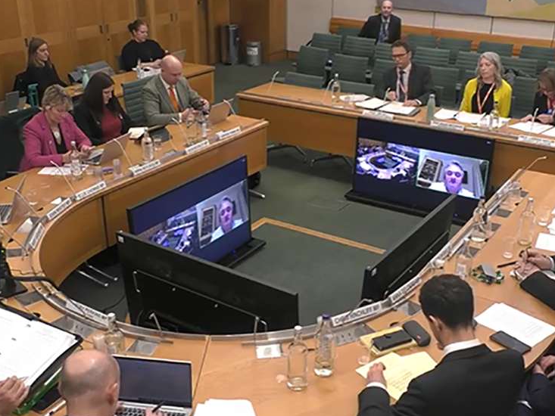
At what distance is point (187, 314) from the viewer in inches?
120

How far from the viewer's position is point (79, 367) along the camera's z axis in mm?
2110

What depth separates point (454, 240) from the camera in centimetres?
381

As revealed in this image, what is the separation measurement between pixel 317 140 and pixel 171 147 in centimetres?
194

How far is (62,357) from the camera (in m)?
2.66

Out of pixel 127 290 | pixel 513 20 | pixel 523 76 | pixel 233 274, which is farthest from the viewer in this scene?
pixel 513 20

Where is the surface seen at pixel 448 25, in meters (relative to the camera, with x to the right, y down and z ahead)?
(2.87, -3.07, 10.75)

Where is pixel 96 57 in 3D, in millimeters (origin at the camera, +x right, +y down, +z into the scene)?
(-2684, -2240, 9581)

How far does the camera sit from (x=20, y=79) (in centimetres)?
750

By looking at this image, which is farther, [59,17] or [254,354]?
[59,17]

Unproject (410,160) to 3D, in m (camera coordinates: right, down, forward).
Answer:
(1.24, -0.44, 6.00)

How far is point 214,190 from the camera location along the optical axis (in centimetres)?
465

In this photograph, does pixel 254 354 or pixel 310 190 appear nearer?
pixel 254 354

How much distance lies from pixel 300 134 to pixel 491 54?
2.09m

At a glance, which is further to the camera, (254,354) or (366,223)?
(366,223)

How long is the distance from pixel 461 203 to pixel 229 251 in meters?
2.20

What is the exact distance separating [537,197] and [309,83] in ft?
12.3

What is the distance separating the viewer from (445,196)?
5906mm

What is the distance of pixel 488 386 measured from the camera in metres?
2.19

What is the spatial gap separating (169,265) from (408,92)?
4476mm

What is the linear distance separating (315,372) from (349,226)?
328cm

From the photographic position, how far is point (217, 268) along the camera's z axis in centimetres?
281

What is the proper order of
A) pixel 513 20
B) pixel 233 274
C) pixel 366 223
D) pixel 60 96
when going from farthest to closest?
pixel 513 20, pixel 366 223, pixel 60 96, pixel 233 274
